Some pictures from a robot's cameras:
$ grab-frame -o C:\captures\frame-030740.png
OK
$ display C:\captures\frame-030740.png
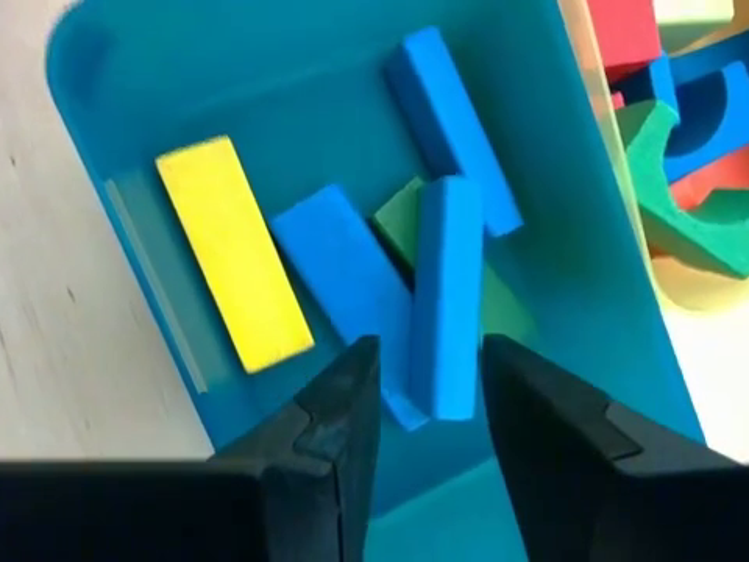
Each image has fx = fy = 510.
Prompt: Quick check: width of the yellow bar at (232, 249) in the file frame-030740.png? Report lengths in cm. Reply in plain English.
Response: Looks like 2.4 centimeters.

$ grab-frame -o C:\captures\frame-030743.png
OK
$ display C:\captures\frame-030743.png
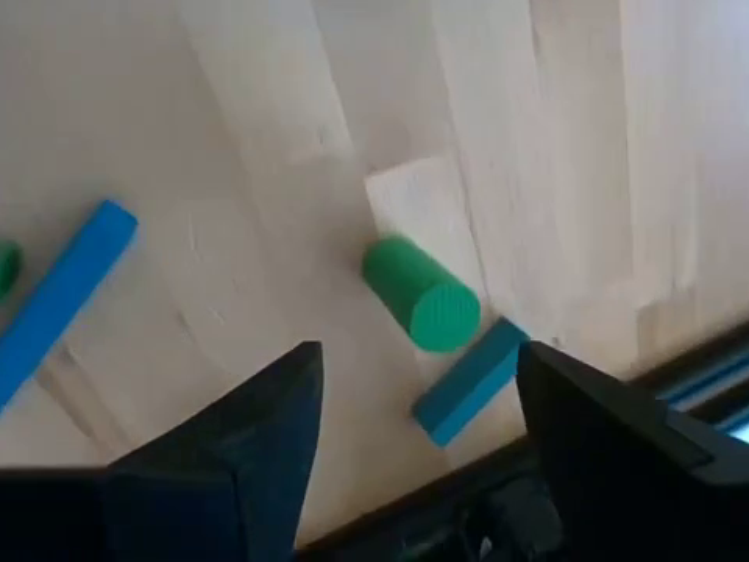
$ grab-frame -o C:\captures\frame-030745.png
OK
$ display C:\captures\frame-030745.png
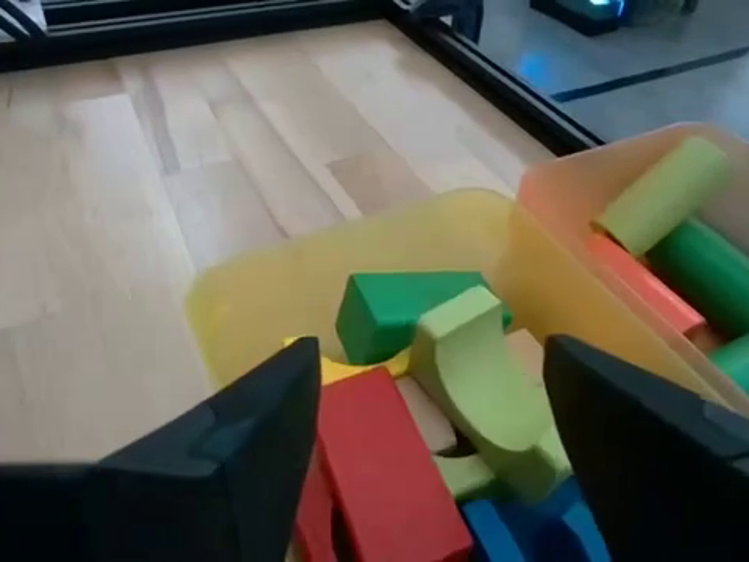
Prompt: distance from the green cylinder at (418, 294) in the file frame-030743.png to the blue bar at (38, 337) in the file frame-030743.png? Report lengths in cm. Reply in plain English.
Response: Approximately 13.4 centimeters.

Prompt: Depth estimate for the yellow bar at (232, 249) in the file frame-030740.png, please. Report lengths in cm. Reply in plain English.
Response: Maybe 16.3 centimeters.

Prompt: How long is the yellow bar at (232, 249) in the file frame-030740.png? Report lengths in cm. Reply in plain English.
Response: Best guess, 7.4 centimeters.

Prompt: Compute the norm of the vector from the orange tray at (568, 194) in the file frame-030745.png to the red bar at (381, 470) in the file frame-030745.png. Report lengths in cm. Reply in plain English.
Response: About 15.5 centimeters apart.

